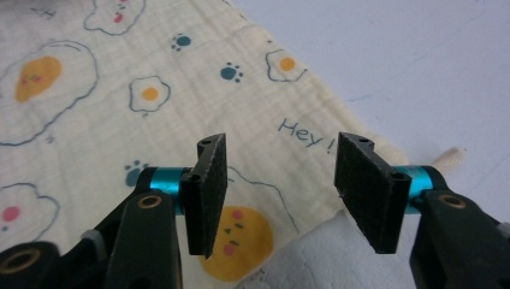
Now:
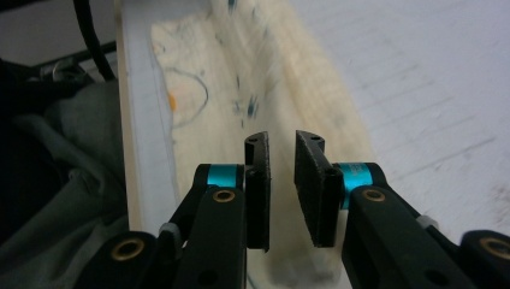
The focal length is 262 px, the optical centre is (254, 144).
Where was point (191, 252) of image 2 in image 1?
on the gripper
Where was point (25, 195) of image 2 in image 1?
out of view
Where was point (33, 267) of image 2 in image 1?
out of view
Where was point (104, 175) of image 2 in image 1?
out of view
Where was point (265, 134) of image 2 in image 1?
on the gripper
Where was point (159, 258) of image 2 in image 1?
on the gripper
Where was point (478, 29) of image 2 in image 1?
[258, 25]
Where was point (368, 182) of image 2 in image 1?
on the gripper
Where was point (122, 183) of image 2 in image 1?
out of view
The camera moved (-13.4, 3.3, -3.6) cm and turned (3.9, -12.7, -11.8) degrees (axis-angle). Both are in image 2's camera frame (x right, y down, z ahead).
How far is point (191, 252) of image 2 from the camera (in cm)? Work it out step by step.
In image 1: it moves with the camera, so can't triangulate
Depth by eye: about 5.0 cm
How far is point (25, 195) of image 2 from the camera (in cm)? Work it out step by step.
In image 1: out of view, so can't triangulate
Depth by eye: about 27.2 cm
